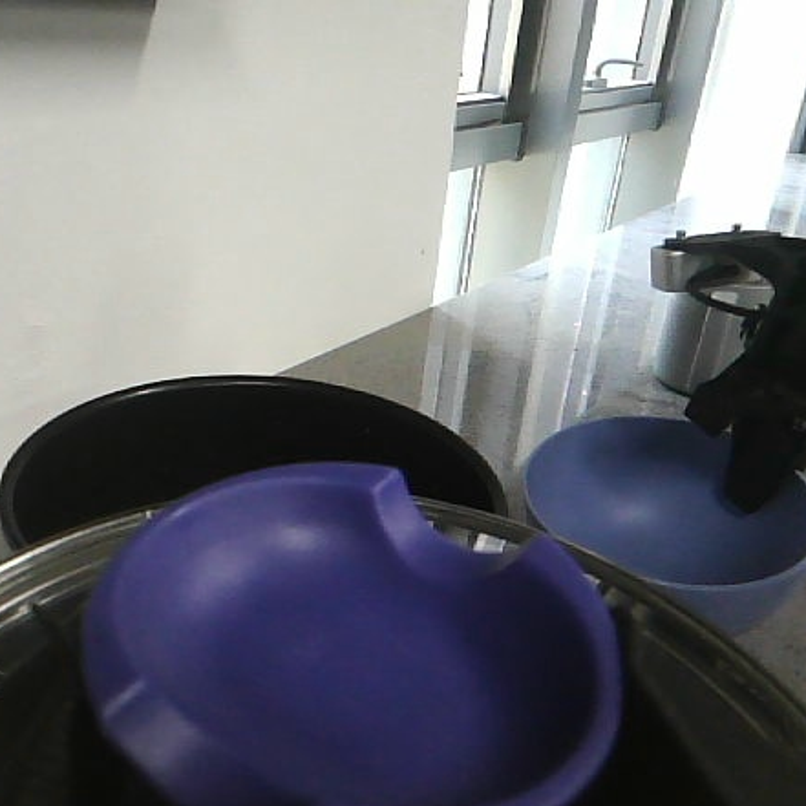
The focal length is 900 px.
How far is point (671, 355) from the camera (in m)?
0.78
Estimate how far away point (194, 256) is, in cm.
61.4
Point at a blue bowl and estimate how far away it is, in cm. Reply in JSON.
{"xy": [348, 686], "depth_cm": 11.0}
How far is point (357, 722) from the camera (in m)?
0.11
